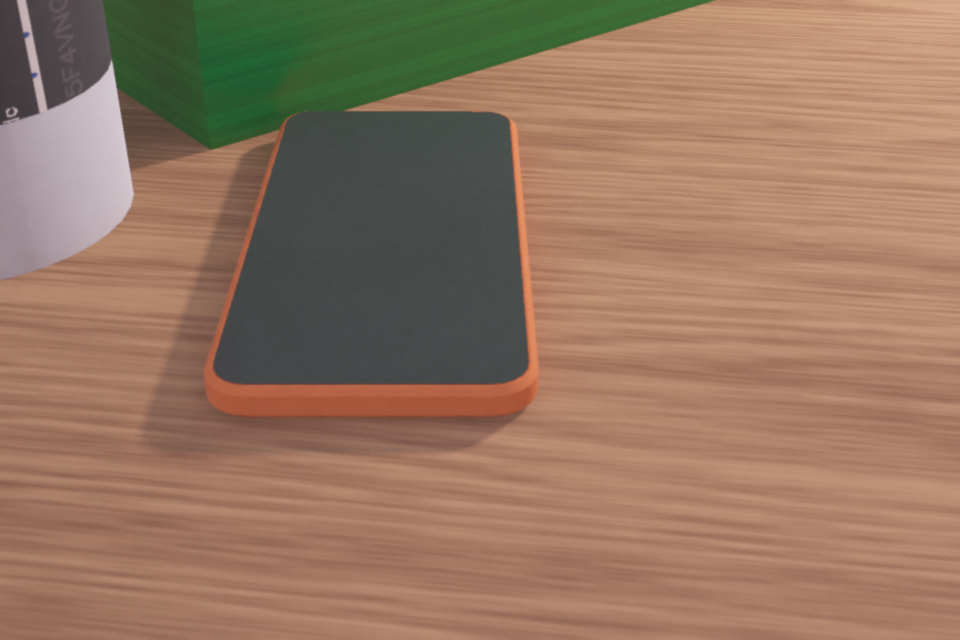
[request] Please tell me the depth of the phone @ x=382, y=273 as seen from the camera.
[reply] 29.3 cm.
[request] More than 60 cm between the camera and the surface at x=146, y=468? Yes or no?
[reply] No.
[request] Which is closer to the camera if you compare the surface at x=937, y=491 and the surface at x=75, y=81?
[reply] The surface at x=937, y=491.
[request] What's the camera depth reading for the surface at x=125, y=473?
[reply] 24.2 cm.
[request] what is distance of the surface at x=485, y=376 to the camera
[reply] 25.7 cm.
